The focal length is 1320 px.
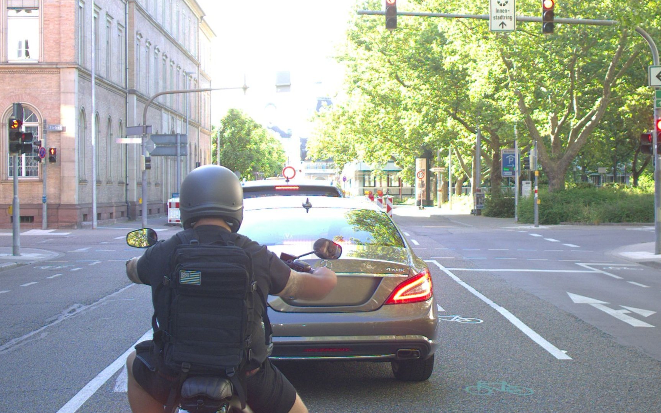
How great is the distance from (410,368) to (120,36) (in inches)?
1903

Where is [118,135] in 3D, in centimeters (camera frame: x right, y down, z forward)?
(-886, -296, 5520)

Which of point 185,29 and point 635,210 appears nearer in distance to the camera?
point 635,210

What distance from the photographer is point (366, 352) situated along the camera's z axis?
30.1 feet

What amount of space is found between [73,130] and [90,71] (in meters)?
2.28

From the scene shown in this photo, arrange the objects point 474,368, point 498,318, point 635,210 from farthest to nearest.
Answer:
1. point 635,210
2. point 498,318
3. point 474,368

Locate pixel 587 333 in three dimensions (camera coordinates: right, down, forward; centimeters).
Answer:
(273, 134, 1403)

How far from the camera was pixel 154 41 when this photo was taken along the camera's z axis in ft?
209

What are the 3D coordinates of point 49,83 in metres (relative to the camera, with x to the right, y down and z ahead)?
(-10.28, -4.48, 48.40)

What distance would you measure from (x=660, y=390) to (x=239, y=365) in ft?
19.4

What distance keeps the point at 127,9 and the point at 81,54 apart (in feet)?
31.7

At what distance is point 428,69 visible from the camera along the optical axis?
2800 inches

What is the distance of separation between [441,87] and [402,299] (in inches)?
2416

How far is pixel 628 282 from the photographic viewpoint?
72.4 feet

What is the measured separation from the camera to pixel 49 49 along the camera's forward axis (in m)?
48.6

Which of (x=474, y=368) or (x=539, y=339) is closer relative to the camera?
(x=474, y=368)

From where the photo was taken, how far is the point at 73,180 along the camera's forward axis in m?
48.4

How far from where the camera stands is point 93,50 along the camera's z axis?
5065cm

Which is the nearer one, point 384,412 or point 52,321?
point 384,412

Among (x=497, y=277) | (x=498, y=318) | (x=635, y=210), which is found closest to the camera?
(x=498, y=318)

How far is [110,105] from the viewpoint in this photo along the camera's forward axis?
5333 centimetres

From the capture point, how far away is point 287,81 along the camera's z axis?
51.8 meters

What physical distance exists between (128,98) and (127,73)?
3.53ft
